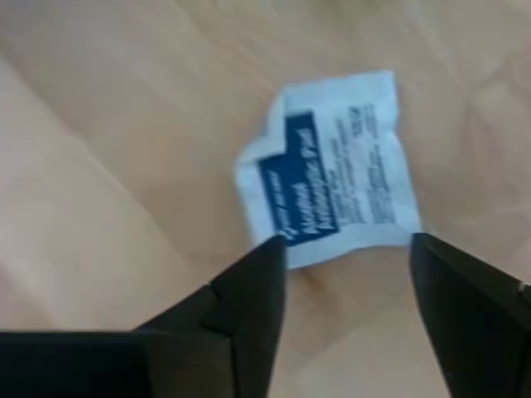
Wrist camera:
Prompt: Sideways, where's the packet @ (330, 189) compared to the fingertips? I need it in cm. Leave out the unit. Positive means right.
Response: -0.4

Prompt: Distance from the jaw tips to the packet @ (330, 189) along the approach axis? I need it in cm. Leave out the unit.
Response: 1.2

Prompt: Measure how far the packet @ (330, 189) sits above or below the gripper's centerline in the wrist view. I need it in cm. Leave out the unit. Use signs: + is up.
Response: 1.3

